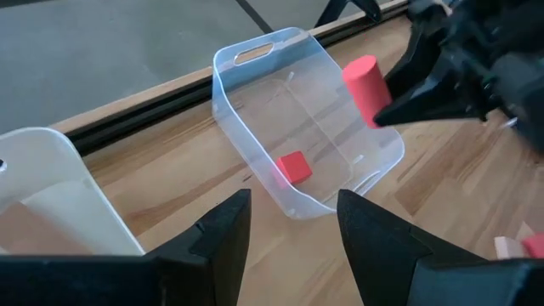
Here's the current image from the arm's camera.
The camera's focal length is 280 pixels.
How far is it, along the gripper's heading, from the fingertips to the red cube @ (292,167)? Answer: 18.1cm along the approach axis.
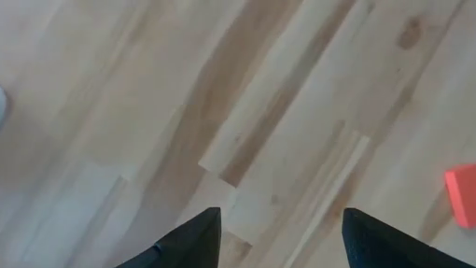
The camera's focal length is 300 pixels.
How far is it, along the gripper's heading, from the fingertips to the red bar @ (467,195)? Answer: 18.1cm along the approach axis.
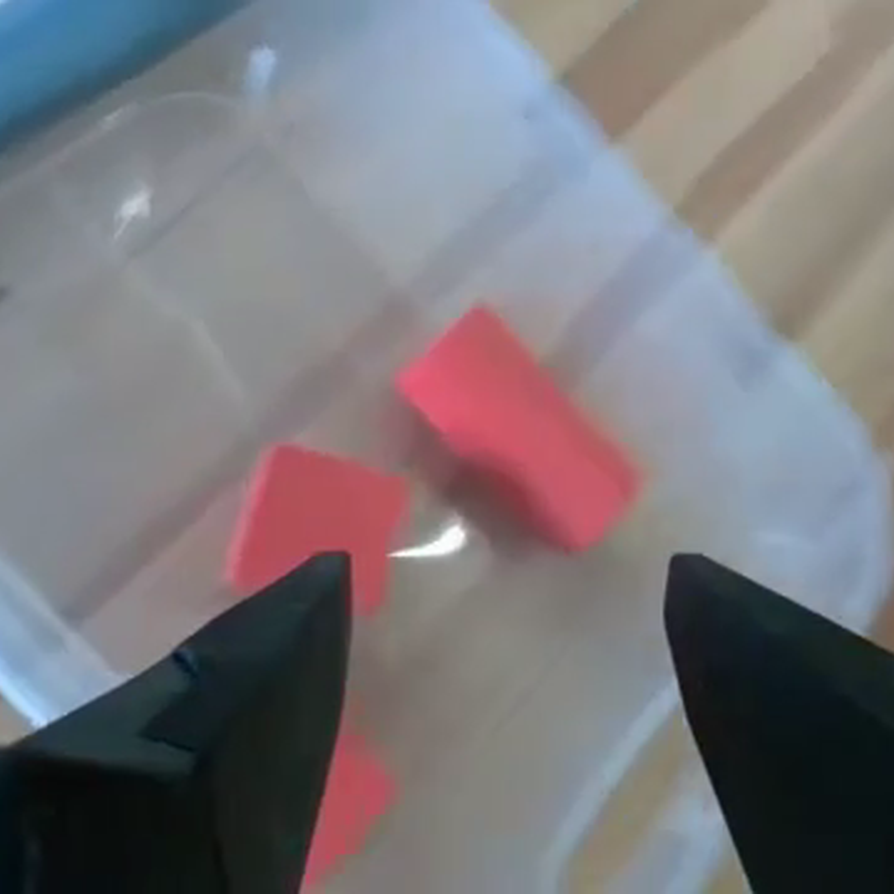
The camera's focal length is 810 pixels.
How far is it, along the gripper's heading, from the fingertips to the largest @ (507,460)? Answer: 8.6cm along the approach axis.
